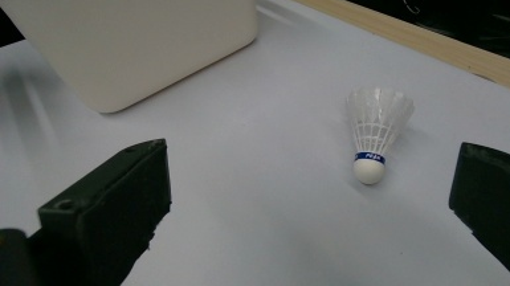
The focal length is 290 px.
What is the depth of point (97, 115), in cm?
33.7
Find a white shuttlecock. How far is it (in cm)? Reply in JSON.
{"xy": [375, 133], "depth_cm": 24.6}
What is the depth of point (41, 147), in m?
0.31
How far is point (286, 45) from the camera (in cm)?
40.6
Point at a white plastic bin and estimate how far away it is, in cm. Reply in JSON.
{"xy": [133, 21], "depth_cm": 28.1}
